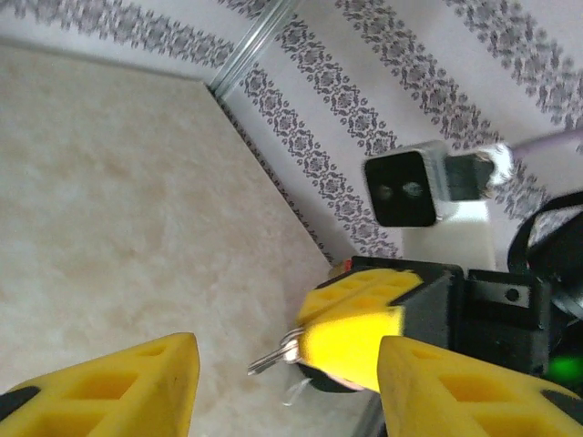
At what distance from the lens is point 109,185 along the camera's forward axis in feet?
1.517

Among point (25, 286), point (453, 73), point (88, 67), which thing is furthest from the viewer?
point (453, 73)

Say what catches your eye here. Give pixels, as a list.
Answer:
- key (271, 361)

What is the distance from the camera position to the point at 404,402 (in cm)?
7.6

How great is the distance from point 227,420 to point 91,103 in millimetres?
472

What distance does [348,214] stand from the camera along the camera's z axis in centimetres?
76.8

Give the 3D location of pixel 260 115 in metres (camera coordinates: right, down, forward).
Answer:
(-0.059, -0.248, 0.835)

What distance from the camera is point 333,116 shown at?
2.449 feet

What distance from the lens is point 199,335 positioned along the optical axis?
0.426 meters

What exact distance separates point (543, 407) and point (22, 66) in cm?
62.3

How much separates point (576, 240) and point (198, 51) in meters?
0.733

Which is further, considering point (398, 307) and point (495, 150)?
point (495, 150)

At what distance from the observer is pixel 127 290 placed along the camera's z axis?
396 mm

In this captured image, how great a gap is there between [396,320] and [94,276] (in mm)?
347

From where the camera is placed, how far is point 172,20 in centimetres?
63.2

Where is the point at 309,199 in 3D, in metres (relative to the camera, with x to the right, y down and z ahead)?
(0.053, -0.049, 0.808)

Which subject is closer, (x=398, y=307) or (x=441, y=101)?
(x=398, y=307)

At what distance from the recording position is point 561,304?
201mm
